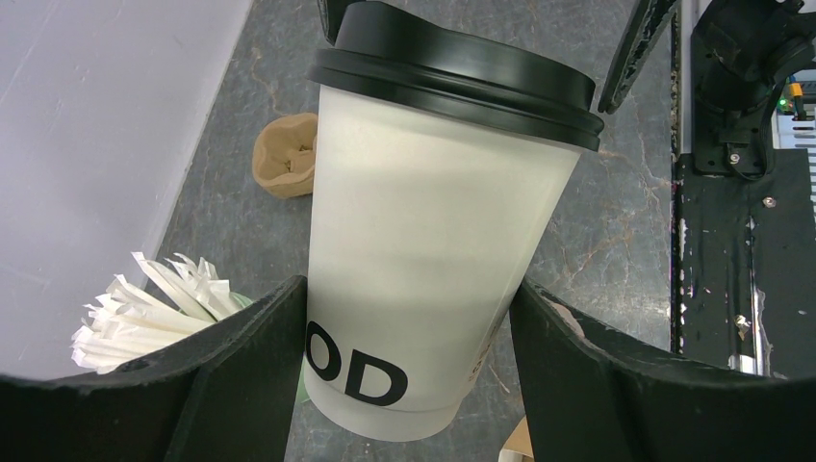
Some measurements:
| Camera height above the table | 47.1 cm. |
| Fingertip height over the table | 33.2 cm. |
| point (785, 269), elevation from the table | 0.0 cm. |
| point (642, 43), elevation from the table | 37.5 cm. |
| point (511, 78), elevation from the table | 39.6 cm. |
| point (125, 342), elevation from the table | 20.6 cm. |
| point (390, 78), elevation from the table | 40.4 cm. |
